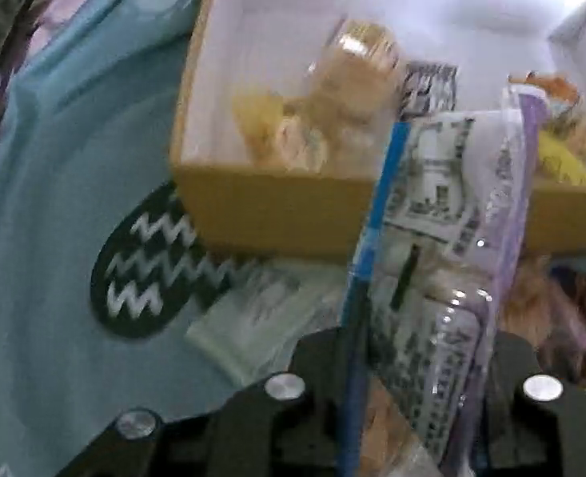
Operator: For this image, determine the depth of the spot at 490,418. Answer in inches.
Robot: It's about 2.8 inches away.
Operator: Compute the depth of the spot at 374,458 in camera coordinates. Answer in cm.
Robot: It's roughly 23.9 centimetres from the lens.
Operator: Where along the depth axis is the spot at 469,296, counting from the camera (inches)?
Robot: Maybe 3.0 inches.
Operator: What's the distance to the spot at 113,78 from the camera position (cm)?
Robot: About 37.8 centimetres.
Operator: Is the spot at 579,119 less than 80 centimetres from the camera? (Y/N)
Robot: Y.
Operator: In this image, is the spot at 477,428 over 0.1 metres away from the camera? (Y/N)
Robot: N.
